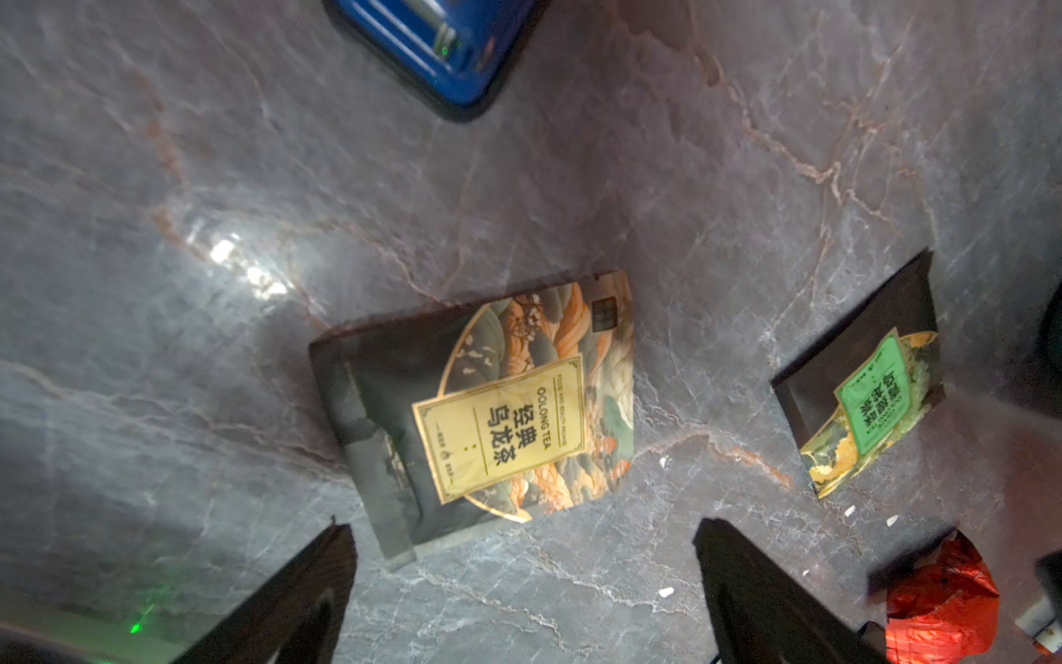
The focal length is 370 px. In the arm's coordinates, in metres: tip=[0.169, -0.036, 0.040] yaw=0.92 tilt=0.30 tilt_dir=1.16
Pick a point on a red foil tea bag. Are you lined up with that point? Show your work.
Red foil tea bag: at (943, 603)
Going straight down, the gripper lands at: (502, 462)
Offset right in the picture ≈ 0.259 m
Offset up in the picture ≈ -0.146 m
Picture right, in the arm's axes = (cos(yaw), sin(yaw)) = (cos(0.92), sin(0.92)) = (0.606, 0.796)
Picture up, in the arm's axes = (-sin(yaw), cos(yaw)) = (-0.796, 0.606)
Move = offset right · picture right + offset up · picture up = 0.259 · (0.606, 0.796) + (-0.146) · (-0.796, 0.606) = (0.273, 0.118) m
New position = tip + move = (0.169, -0.036) + (0.273, 0.118) = (0.442, 0.082) m
Length of the move = √(0.273² + 0.118²) = 0.297 m
Lined up (within 0.02 m)? 0.297 ≥ 0.02, so no
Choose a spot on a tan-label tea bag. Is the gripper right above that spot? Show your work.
Tan-label tea bag: at (489, 408)
Going straight down, the gripper lands at: (502, 462)
Offset right in the picture ≈ -0.004 m
Offset up in the picture ≈ 0.021 m
Picture right, in the arm's axes = (cos(yaw), sin(yaw)) = (cos(0.92), sin(0.92)) = (0.606, 0.796)
Picture up, in the arm's axes = (-sin(yaw), cos(yaw)) = (-0.796, 0.606)
Move = offset right · picture right + offset up · picture up = -0.004 · (0.606, 0.796) + 0.021 · (-0.796, 0.606) = (-0.019, 0.010) m
New position = tip + move = (0.169, -0.036) + (-0.019, 0.010) = (0.150, -0.026) m
Length of the move = √((-0.019)² + 0.010²) = 0.021 m
Lined up (within 0.02 m)? 0.021 ≥ 0.02, so no
